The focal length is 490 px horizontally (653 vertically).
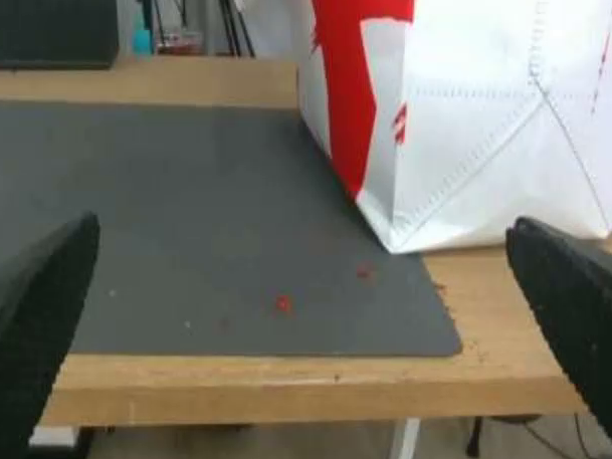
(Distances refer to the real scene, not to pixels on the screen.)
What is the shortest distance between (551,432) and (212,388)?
1.523 metres

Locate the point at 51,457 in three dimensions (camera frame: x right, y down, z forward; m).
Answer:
(-0.646, 0.435, 1.175)

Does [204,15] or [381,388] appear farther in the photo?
[204,15]

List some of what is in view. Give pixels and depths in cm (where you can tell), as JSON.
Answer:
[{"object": "bag", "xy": [500, 39], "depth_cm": 32.1}, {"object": "black tissue box", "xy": [41, 19], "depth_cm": 65.5}, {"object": "mat", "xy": [76, 206]}]

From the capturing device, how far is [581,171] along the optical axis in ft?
1.174

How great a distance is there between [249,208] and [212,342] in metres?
0.136

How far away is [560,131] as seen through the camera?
34.6 centimetres

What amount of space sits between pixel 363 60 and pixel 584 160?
0.164 m

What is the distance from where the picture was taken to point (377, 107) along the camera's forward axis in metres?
0.332

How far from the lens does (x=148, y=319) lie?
260 millimetres

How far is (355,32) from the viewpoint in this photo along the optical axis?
335 millimetres

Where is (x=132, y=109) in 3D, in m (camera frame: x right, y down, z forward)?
(-0.201, -0.103, 0.546)

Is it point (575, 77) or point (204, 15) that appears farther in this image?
point (204, 15)

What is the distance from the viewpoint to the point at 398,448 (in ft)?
4.015

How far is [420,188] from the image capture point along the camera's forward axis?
332mm

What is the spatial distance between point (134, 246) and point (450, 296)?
20.3 cm

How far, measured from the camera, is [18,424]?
0.259 ft

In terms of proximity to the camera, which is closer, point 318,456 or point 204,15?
point 318,456
